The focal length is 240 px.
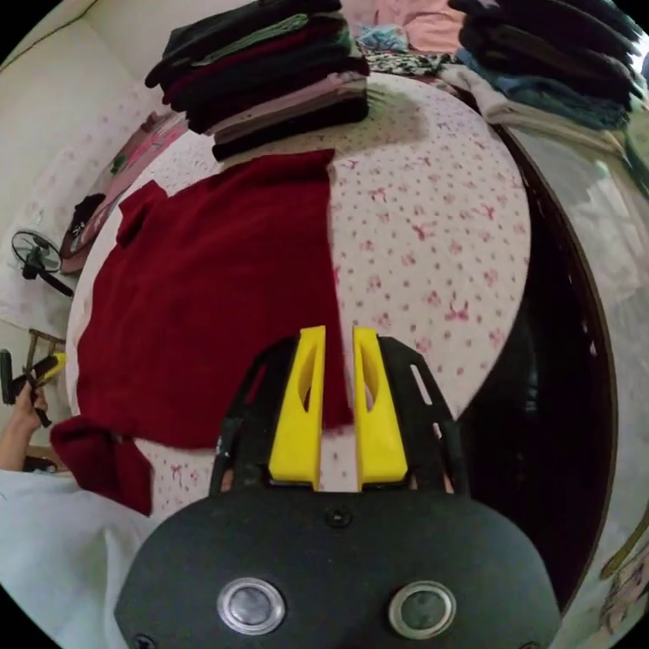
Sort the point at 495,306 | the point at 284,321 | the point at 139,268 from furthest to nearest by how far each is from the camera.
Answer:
the point at 139,268 > the point at 284,321 > the point at 495,306

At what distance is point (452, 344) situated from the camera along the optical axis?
0.223 metres

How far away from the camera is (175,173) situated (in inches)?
23.31

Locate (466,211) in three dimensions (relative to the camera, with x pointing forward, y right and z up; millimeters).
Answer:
(264, 184, 151)

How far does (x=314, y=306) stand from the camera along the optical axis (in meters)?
0.280

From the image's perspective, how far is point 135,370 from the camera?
33.5 centimetres

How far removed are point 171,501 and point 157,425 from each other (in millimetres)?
119

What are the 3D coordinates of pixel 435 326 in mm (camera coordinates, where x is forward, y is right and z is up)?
(234, 115, -1)

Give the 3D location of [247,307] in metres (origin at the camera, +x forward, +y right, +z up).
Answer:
(0.305, -0.101, 0.022)

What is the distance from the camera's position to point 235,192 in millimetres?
390

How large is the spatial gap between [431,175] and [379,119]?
0.219 metres

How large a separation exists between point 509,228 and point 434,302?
155mm

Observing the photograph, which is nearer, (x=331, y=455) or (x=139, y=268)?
(x=331, y=455)

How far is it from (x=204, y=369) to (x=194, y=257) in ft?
0.627

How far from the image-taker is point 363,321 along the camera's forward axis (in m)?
0.259

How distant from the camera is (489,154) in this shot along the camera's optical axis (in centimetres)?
28.3

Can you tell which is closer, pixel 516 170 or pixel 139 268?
pixel 516 170

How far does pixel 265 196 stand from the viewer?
36.8 centimetres

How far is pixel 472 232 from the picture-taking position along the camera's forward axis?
25.3cm

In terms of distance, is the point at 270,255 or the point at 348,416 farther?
the point at 270,255

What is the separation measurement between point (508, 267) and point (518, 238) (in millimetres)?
51

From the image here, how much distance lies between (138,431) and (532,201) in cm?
72.3

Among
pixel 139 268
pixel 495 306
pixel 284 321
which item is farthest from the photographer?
pixel 139 268
